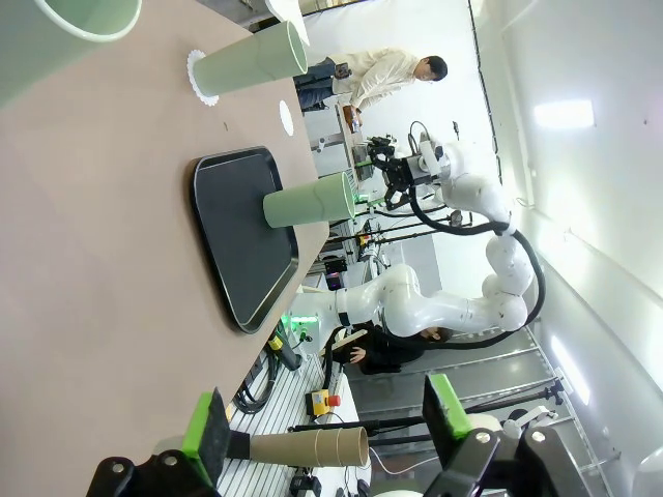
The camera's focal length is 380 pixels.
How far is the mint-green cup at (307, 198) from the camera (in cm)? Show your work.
True span ≈ 6.7 cm
Endpoints: (305, 185), (311, 222)
Span in pixels = √((311 − 305)² + (222 − 185)²) = 37 px
Distance = focal length × true span ÷ span in pixels = 380 × 6.7 ÷ 37 = 68.8 cm
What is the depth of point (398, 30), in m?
2.945
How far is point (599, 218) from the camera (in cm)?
243.6
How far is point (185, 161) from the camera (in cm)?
45.6
